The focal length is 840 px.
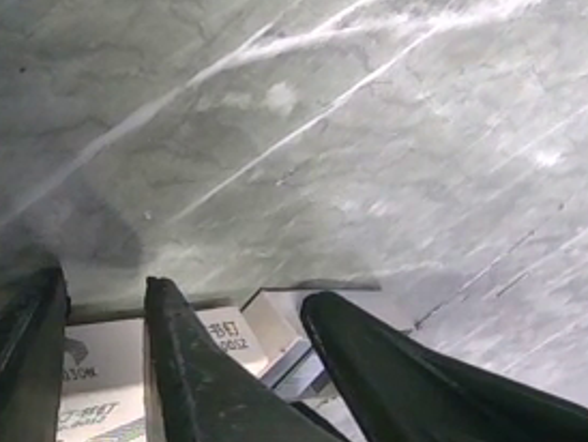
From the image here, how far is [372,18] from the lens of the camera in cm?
14.0

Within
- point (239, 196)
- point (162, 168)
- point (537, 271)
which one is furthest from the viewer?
point (537, 271)

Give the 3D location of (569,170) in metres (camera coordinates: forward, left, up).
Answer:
(0.245, -0.074, 0.014)

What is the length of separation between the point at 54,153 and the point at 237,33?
3.2 cm

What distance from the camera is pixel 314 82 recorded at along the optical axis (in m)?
0.145

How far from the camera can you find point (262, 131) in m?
0.147

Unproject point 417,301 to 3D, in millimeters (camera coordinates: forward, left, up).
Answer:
(257, -35, -23)

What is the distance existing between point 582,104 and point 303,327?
0.086 meters

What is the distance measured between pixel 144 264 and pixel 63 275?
0.079 ft

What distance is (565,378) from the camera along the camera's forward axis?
48.1 cm

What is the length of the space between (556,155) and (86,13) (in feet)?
0.516

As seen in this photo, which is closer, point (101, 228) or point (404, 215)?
point (101, 228)

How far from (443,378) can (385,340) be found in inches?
0.59

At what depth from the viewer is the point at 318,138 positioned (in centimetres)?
15.9

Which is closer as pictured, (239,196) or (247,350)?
(239,196)

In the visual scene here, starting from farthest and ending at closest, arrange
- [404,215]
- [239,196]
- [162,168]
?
[404,215]
[239,196]
[162,168]

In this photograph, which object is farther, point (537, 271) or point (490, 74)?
point (537, 271)

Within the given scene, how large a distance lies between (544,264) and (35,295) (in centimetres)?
21.4

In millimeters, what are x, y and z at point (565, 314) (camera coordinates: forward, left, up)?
(370, -109, -38)

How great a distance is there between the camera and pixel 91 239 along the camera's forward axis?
14.2cm

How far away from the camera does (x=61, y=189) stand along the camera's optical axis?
12.7cm

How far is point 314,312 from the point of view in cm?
19.5

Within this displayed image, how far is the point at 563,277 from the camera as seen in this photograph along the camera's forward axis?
12.77 inches
